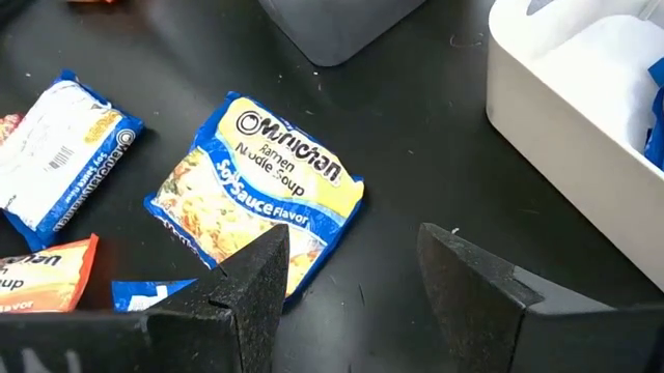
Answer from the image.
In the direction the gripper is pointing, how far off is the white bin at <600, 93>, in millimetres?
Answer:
Looks like 126 millimetres.
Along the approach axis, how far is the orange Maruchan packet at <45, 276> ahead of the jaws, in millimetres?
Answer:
123 millimetres along the approach axis.
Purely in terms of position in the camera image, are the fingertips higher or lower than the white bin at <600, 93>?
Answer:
In the camera image, the fingertips appear lower than the white bin at <600, 93>.
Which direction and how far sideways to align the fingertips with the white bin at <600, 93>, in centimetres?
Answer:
16.3 centimetres to the right.
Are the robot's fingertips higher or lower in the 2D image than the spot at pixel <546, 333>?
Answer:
The robot's fingertips are higher in the 2D image.
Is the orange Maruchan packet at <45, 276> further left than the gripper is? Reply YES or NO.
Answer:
YES.
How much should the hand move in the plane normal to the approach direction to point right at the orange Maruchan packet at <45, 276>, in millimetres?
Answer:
Move the gripper 234 millimetres to the left and 103 millimetres down.
